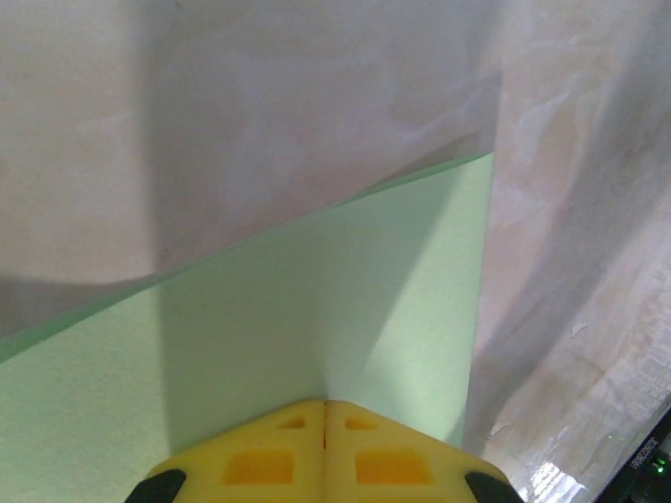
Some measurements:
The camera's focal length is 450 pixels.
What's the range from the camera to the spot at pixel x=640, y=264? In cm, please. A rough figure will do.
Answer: 20 cm
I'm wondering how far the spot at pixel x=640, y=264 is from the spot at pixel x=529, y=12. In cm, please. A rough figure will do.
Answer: 15 cm
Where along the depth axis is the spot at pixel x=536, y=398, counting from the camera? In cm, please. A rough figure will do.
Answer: 17 cm
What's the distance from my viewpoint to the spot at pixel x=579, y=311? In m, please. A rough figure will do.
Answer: 0.17 m
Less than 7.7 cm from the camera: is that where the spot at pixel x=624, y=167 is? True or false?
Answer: false
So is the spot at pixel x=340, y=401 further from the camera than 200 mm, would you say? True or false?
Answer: false
